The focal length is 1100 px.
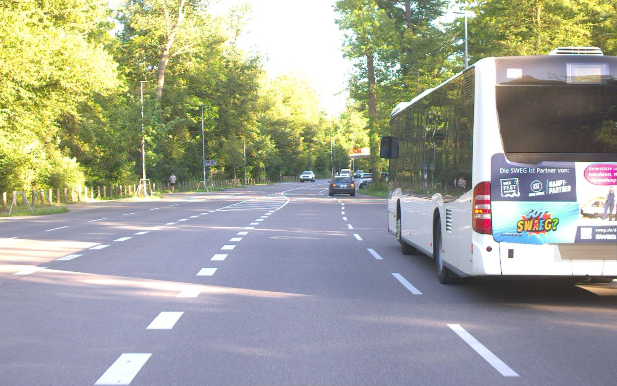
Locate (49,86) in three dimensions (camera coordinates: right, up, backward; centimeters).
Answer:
(-1161, 463, -4980)

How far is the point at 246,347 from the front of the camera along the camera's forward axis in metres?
9.72

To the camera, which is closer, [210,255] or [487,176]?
[487,176]

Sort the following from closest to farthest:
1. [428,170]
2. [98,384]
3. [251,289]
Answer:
[98,384], [251,289], [428,170]

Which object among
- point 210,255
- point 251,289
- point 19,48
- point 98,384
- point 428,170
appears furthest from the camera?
point 19,48

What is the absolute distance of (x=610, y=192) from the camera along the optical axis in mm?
11573

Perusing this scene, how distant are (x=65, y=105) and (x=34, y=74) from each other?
13.2 meters

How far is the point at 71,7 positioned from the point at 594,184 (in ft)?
140

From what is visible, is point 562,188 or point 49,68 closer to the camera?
point 562,188

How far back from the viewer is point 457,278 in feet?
49.0

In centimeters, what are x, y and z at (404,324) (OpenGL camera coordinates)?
(101, -138, -1130)

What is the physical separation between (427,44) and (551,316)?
66073 mm

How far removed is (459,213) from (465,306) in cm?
155

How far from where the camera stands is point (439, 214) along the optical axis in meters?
16.2

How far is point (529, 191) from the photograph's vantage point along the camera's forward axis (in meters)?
11.6

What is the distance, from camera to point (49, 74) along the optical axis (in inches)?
1815

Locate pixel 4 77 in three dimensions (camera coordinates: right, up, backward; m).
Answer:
(-13.62, 5.01, -49.57)

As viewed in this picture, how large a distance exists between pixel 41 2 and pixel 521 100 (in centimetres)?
4108

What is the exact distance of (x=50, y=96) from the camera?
52.8 metres

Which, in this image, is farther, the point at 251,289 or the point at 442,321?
the point at 251,289

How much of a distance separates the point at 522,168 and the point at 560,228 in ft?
2.47

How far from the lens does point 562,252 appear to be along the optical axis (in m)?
11.6

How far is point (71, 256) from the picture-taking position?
66.9 ft
